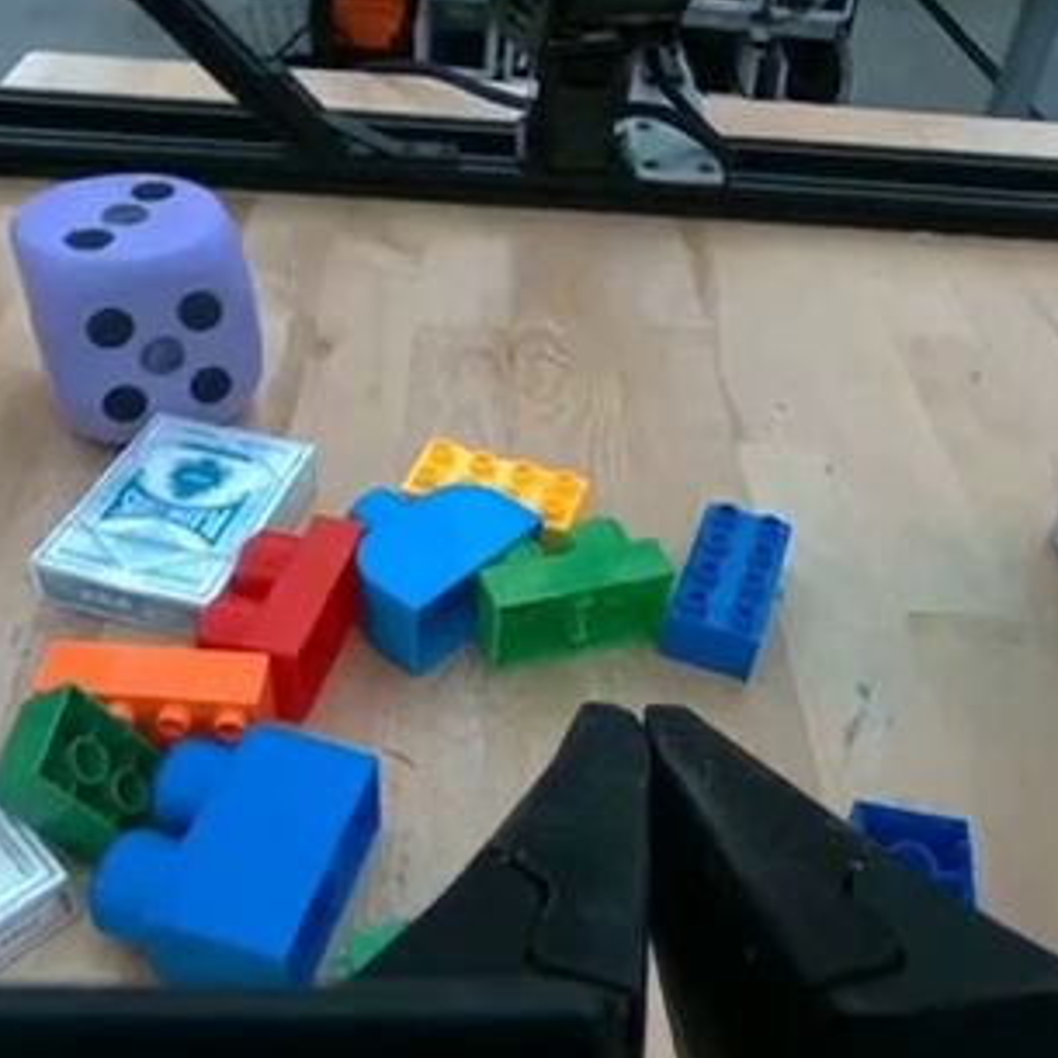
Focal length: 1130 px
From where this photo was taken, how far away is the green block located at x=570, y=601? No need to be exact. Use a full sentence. The camera is separated from the green block located at x=570, y=601 by 37 centimetres.
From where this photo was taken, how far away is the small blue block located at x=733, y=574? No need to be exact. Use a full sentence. The camera is separated from the small blue block located at x=733, y=574 by 39 centimetres.
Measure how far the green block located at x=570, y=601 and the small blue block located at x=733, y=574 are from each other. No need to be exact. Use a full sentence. The distance of the green block located at x=570, y=601 from the small blue block located at x=733, y=574 is about 6 centimetres.
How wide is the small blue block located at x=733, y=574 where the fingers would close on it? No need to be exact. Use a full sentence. To grasp the small blue block located at x=733, y=574, the gripper must open about 3 centimetres.
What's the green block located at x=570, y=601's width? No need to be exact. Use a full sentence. The true width of the green block located at x=570, y=601 is 4 centimetres.
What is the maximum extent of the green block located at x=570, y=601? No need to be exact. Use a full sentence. A ruler laid along the green block located at x=570, y=601 would read about 7 centimetres.
